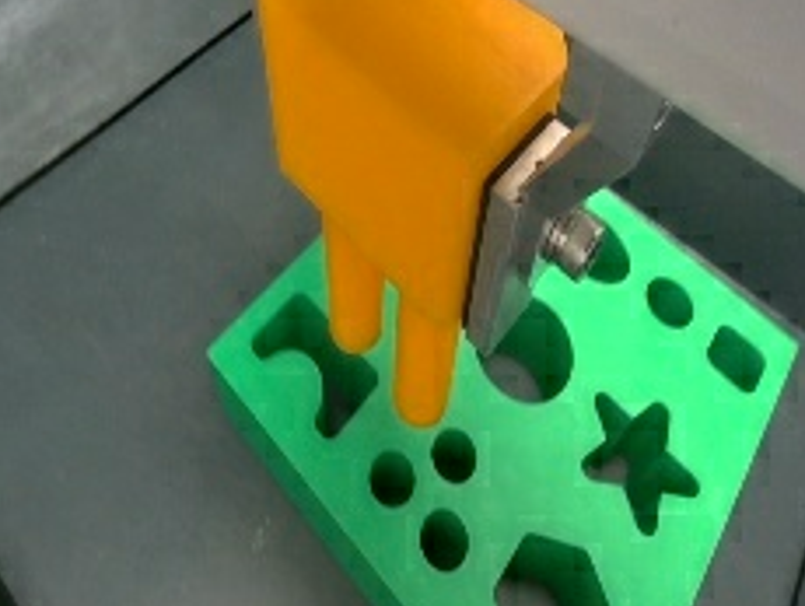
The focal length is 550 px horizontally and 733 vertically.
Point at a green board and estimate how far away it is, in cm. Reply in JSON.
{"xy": [544, 551], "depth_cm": 25.9}
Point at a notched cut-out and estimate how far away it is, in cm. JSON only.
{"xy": [302, 327], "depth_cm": 32.2}
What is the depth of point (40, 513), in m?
0.293
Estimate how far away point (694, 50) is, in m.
0.061
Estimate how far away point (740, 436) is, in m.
0.273
